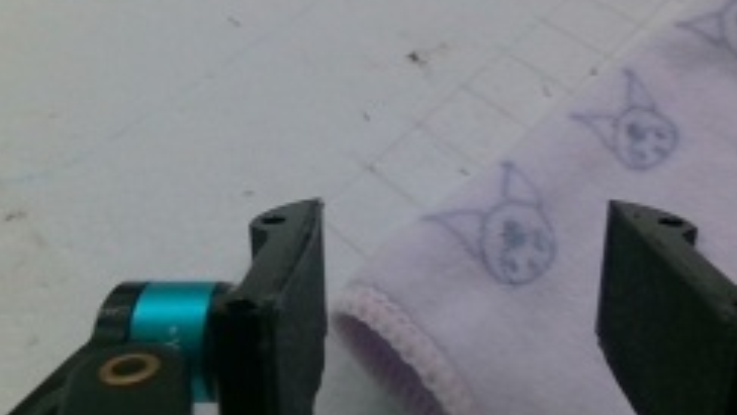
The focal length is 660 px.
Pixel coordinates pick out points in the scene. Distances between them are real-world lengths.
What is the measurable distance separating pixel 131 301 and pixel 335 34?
138 millimetres

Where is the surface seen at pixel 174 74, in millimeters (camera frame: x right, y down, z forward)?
(-56, -39, 194)

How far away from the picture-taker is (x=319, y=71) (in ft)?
0.635

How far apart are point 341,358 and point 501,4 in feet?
0.422

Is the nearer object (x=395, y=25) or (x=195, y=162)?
(x=195, y=162)

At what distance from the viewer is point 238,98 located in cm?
18.8

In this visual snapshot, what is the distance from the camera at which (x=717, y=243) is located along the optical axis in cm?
15.5

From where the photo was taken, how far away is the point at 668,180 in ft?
0.535

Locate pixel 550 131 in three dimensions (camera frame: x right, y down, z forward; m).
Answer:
(0.046, -0.019, 0.164)

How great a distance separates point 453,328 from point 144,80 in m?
0.123

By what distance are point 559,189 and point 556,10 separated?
7.9cm

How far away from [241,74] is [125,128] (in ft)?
0.116

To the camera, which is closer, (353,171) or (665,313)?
(665,313)

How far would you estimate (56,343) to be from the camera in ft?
0.482

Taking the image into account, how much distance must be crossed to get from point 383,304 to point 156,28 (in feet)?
0.435

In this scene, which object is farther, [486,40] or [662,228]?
[486,40]

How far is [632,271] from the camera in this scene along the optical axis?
0.302 feet

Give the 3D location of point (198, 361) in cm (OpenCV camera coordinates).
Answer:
(-2.0, 1.8, 7.7)

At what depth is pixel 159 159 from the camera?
0.176 meters

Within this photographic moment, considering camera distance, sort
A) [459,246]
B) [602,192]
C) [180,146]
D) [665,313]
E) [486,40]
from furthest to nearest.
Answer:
[486,40]
[180,146]
[602,192]
[459,246]
[665,313]

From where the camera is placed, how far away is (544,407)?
0.120 metres

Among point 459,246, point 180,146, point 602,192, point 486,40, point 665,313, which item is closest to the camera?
point 665,313

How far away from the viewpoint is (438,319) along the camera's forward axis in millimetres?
120
